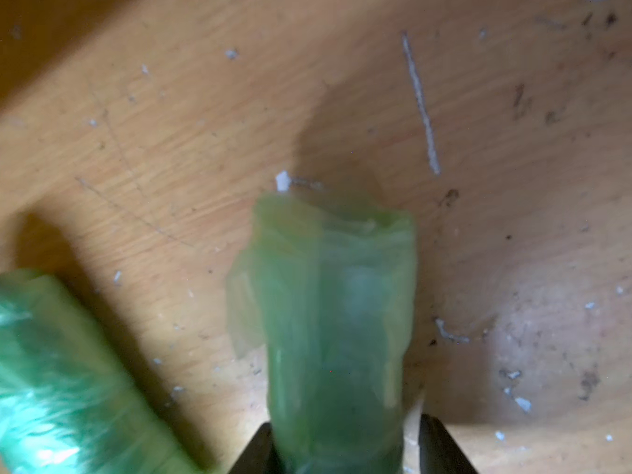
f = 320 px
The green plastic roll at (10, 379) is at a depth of 0.087 m.
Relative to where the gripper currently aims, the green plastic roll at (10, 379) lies 0.093 m left and 0.021 m up.
